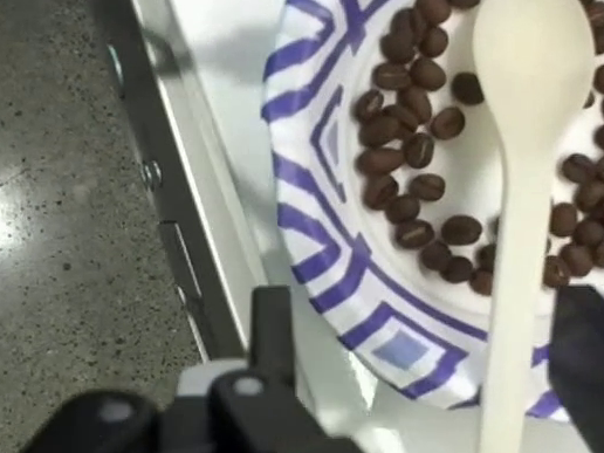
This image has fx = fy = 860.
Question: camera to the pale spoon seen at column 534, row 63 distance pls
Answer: Around 235 mm.

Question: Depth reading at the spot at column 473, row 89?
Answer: Around 238 mm.

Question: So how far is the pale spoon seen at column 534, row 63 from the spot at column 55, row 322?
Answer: Around 935 mm.

